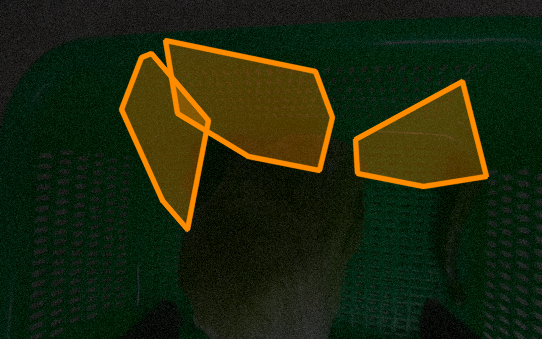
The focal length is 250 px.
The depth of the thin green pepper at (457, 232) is 7.2 inches.
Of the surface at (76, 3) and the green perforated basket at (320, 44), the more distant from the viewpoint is the surface at (76, 3).
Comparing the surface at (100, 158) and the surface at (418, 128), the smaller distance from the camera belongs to the surface at (418, 128).
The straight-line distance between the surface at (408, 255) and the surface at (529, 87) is 5.4 inches.
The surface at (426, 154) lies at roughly 8.0 inches from the camera.
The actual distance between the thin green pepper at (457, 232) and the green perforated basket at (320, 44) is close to 6.7 inches.
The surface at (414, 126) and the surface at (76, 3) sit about 14.8 inches from each other.
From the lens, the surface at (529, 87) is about 5.1 inches away.
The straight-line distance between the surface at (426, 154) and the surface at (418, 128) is 0.9 inches.
